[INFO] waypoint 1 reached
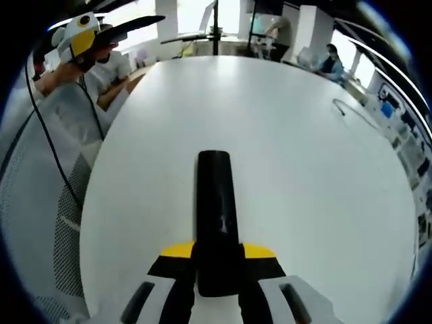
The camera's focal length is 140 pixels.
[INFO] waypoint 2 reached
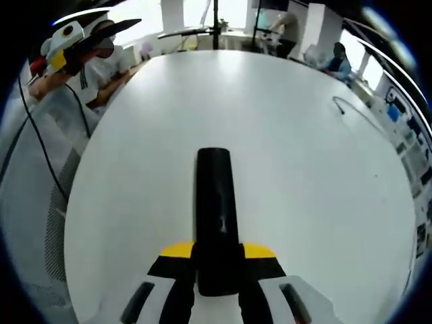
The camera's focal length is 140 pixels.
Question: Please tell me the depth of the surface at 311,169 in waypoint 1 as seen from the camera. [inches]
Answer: 6.8 in

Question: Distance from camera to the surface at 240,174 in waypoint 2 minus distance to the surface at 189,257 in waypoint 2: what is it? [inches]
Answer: 3.2 in

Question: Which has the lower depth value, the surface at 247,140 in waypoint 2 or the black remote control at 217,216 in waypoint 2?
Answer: the black remote control at 217,216 in waypoint 2

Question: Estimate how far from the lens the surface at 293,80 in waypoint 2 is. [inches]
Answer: 13.0 in

